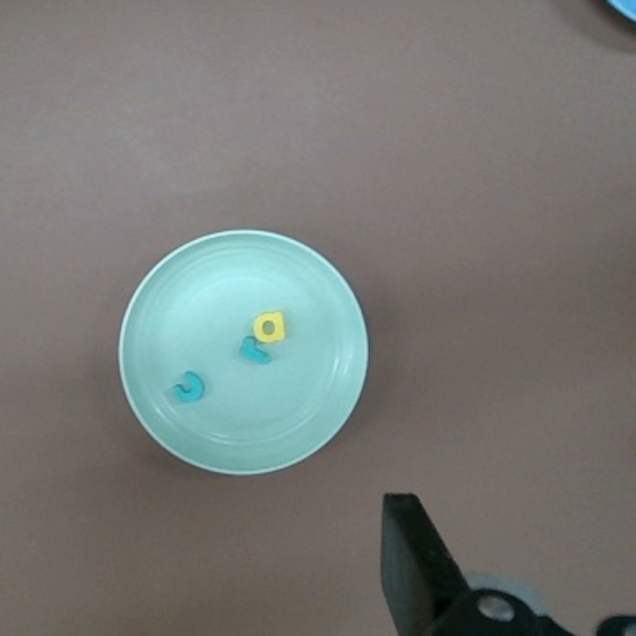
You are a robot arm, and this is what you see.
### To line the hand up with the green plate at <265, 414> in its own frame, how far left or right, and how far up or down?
Aligning the claw with the green plate at <265, 414> in the gripper's frame takes 4.2 centimetres right and 10.8 centimetres down.

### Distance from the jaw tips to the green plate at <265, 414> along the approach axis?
Roughly 39.2 centimetres.

